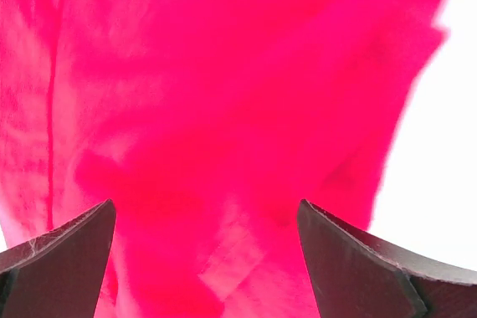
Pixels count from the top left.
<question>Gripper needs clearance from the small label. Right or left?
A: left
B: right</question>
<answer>A: left</answer>
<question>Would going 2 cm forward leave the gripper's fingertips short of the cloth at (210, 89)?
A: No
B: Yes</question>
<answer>B: Yes</answer>
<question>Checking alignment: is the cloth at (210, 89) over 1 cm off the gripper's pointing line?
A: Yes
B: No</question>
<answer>A: Yes</answer>
